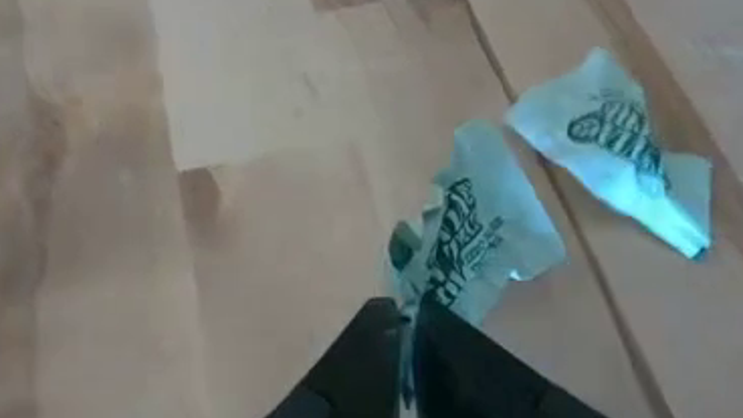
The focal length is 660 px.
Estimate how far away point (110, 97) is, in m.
0.17
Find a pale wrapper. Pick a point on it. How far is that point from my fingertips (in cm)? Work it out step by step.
Where the fingertips would meet: pixel (407, 328), depth: about 11.0 cm
Pale wrapper: pixel (580, 118), depth: about 15.2 cm
Ahead = object depth - fingertip depth = 15.2 - 11.0 = 4.2 cm
Right of the fingertips: about 4.4 cm
Down from the fingertips: about -4.1 cm
Straight-line distance = sqrt(ahead^2 + right^2 + down^2) = sqrt(4.2^2 + 4.4^2 + (-4.1)^2) = 7.3 cm
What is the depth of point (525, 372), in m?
0.08
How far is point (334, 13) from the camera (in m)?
0.18
